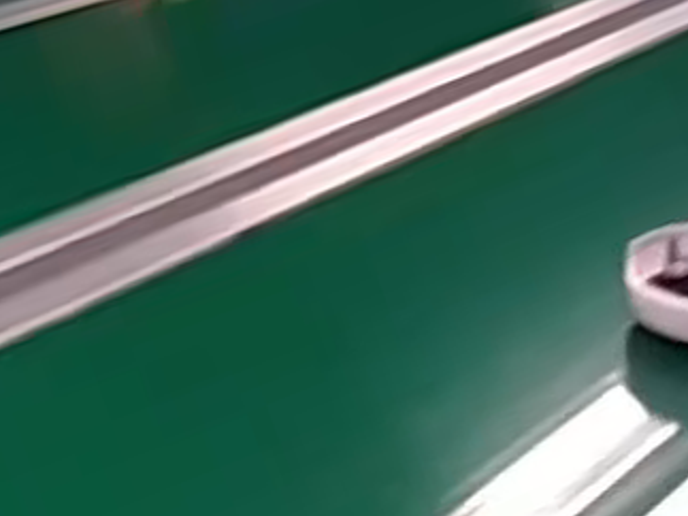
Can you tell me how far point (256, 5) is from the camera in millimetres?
2145

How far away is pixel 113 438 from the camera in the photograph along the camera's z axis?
110.0 centimetres

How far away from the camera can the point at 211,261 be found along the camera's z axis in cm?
106.2

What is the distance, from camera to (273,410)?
1.072 metres

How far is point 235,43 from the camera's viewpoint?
2167 millimetres

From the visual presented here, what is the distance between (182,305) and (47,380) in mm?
107

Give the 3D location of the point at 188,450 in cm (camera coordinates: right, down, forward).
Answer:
(-10.5, 13.1, 109.3)

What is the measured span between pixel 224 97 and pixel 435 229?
1166 millimetres

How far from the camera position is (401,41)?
2246mm

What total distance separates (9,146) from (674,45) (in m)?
0.991

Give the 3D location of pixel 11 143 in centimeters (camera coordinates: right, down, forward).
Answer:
(-46.2, -16.0, 225.2)

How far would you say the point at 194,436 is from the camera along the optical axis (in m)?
1.090

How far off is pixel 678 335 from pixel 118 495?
0.417 m

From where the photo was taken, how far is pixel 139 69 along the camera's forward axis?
2.189 meters

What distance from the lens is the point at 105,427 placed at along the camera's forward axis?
3.604ft

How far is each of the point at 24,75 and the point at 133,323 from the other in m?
1.202

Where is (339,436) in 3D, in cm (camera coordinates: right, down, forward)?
(-0.2, 11.9, 106.3)

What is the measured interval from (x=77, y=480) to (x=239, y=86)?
3.791ft
